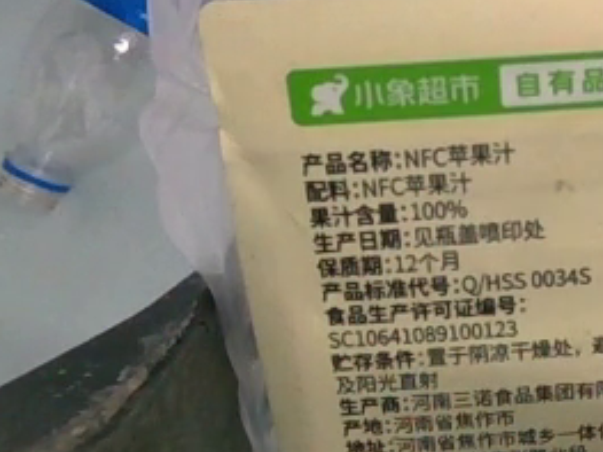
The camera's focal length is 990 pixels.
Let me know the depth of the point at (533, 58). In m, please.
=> 0.087 metres.
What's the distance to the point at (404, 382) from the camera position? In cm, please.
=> Looks like 10.7 centimetres.
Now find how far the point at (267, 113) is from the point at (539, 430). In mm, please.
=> It's about 45 millimetres.
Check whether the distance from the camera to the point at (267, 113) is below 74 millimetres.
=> No.
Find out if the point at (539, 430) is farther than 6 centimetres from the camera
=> Yes.
